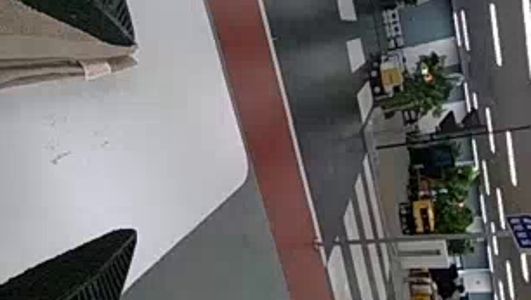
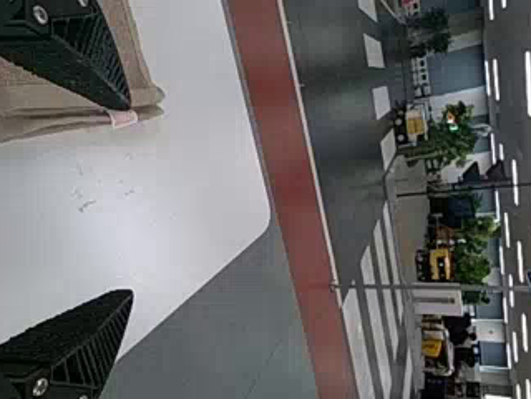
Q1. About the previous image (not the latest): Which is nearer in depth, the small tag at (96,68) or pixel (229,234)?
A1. small tag at (96,68)

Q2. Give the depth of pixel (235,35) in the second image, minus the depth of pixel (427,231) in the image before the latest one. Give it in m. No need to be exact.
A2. -6.5

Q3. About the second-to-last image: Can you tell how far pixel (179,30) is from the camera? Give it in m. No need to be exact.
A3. 0.5

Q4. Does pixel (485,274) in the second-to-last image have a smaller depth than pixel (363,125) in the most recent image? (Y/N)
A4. N.

